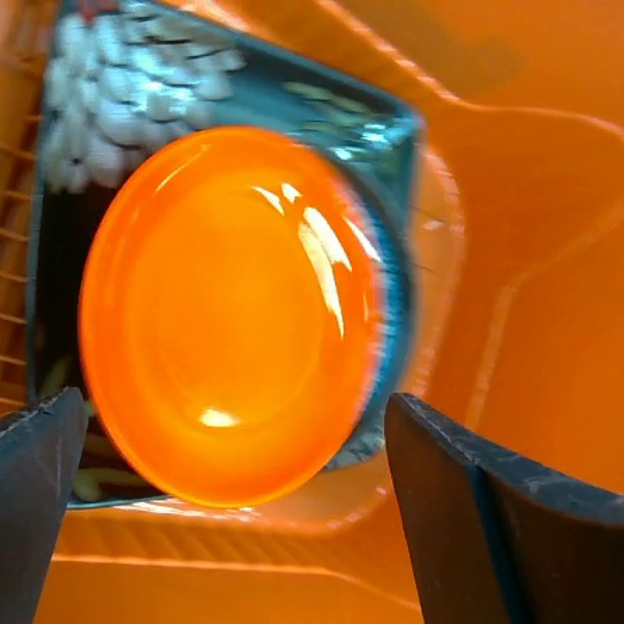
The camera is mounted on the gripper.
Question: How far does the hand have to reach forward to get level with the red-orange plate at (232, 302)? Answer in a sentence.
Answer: The remaining forward travel before the fingers are even with the red-orange plate at (232, 302) is 7 cm.

